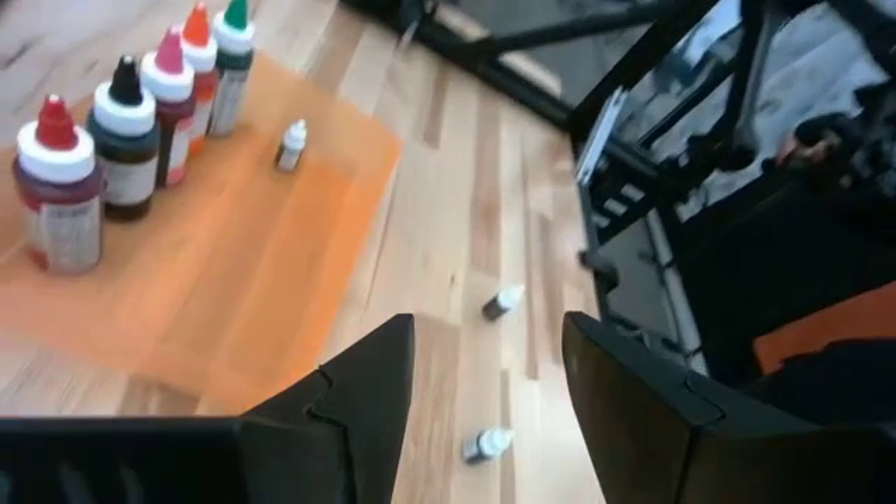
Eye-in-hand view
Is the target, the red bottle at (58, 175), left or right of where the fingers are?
Left
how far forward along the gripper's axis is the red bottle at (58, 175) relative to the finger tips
~11.7 cm
